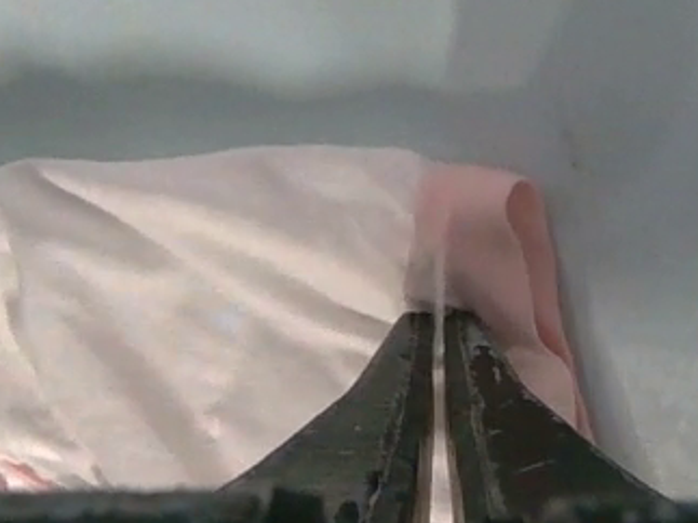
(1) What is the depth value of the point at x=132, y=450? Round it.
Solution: 8in
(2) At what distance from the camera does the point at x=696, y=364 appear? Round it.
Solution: 5in
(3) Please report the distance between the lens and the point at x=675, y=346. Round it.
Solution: 5in
